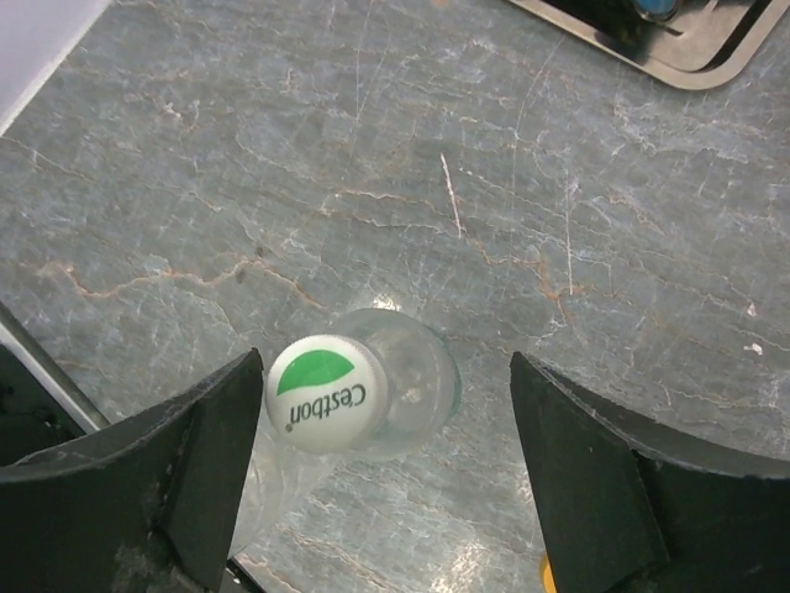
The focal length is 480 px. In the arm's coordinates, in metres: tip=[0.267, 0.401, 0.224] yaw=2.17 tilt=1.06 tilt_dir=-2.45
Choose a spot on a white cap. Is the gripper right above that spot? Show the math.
White cap: pixel (327, 400)
Where the gripper would land: (386, 364)
Gap right in the image ≈ -0.012 m
Gap up in the image ≈ -0.010 m
Image right, in the arm's axes = (cos(yaw), sin(yaw)) = (cos(2.17), sin(2.17)) = (-0.564, 0.826)
Image up, in the arm's axes = (-sin(yaw), cos(yaw)) = (-0.826, -0.564)
Move = gap right × image right + gap up × image up = -0.012 × (-0.564, 0.826) + (-0.010) × (-0.826, -0.564) = (0.015, -0.004) m
New position = tip + move = (0.267, 0.401) + (0.015, -0.004) = (0.282, 0.397) m
Length of the move = √(0.015² + (-0.004)²) = 0.016 m
Lined up (within 0.02 m)? 0.016 < 0.02, so yes
